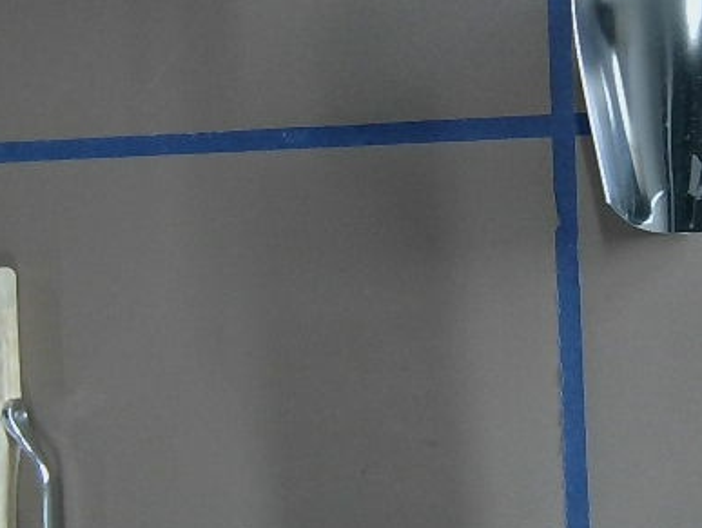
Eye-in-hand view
Is point [503, 485] in excess of 20 cm from the lens? Reply YES or NO.

YES

i need the depth for point [639, 274]
I need it in centimetres. Reply in plain English.

About 35.8 cm.

How much distance separates the camera from point [349, 325] (centimetres)? Reply in plain English.

38.6 cm or so.

